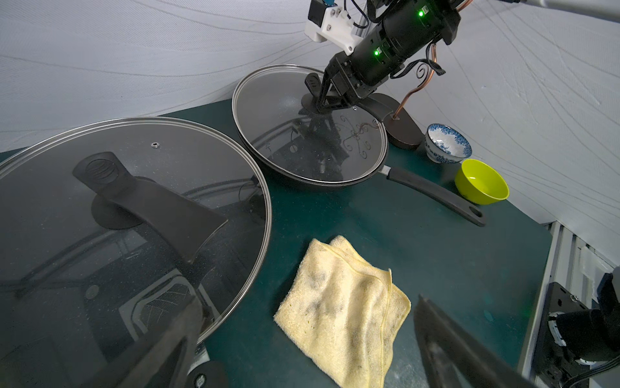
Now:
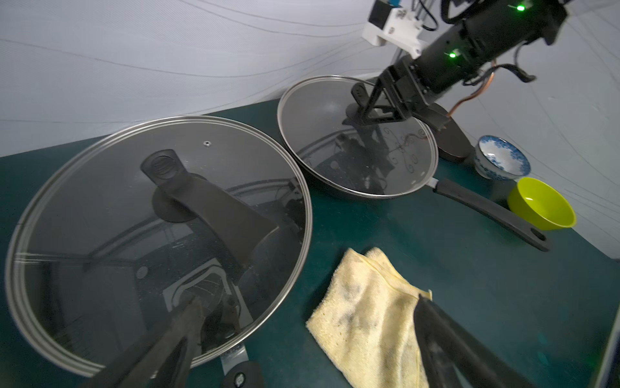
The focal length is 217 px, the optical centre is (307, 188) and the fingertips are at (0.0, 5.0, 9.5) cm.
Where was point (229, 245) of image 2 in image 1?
[175, 244]
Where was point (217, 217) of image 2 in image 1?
[161, 217]
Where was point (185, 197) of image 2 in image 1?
[126, 200]
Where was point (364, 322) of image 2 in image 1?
[330, 307]
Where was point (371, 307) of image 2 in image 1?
[337, 292]
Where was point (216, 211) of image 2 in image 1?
[161, 211]
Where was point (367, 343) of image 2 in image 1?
[334, 327]
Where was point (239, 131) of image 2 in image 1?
[188, 130]
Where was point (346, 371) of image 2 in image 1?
[315, 356]
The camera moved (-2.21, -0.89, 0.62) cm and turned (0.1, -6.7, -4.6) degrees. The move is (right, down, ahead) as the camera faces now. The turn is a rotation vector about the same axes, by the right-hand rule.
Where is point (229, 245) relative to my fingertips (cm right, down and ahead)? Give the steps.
Same point in image 1: (175, 244)
Lens distortion: small
Corrected for the turn = (175, 244) rotated by (-0.1, 6.7, 4.6) degrees = (204, 232)
Shift in x = 204 - 229 = -25 px
Pixels from centre = 204 - 307 = -103 px
Depth = (focal length · move right - pixels from centre · move ahead) / shift = (217 · (-2.21) - (-103) · 0.62) / (-25) = (-479.57 - (-63.86)) / (-25) = -415.71 / (-25) = 16.6 cm
Right of the camera ≈ -5.9 cm
Down from the camera ≈ 4.1 cm
From the fingertips = (right, down, depth) - fingertips = (-5.9, 4.1, 16.6) - (0.0, 5.0, 9.5) = (-5.9, -0.9, 7.1) cm
Between the fingers? no
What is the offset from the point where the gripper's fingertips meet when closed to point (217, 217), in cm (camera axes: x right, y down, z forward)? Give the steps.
Same point in image 1: (161, 217)
Lens distortion: small
Corrected for the turn = (161, 217) rotated by (-0.1, 6.7, 4.6) degrees = (194, 205)
Shift in x = 194 - 217 = -23 px
Pixels from centre = 194 - 307 = -113 px
Depth = (focal length · move right - pixels from centre · move ahead) / shift = (217 · (-2.21) - (-113) · 0.62) / (-23) = (-479.57 - (-70.06)) / (-23) = -409.51 / (-23) = 17.8 cm
Right of the camera ≈ -7.4 cm
Down from the camera ≈ 2.2 cm
From the fingertips = (right, down, depth) - fingertips = (-7.4, 2.2, 17.8) - (0.0, 5.0, 9.5) = (-7.4, -2.8, 8.3) cm
Between the fingers? no
